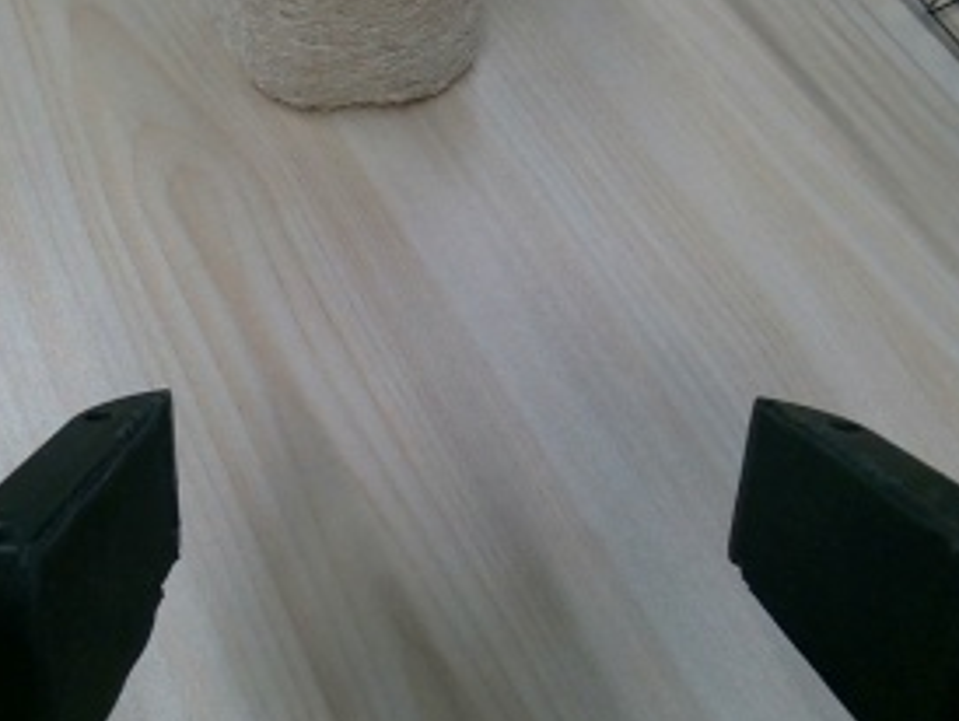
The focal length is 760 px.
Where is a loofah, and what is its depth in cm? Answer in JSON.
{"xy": [348, 29], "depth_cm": 14.8}
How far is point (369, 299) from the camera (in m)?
0.156
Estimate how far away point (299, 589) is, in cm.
13.9
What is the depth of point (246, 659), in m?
0.135
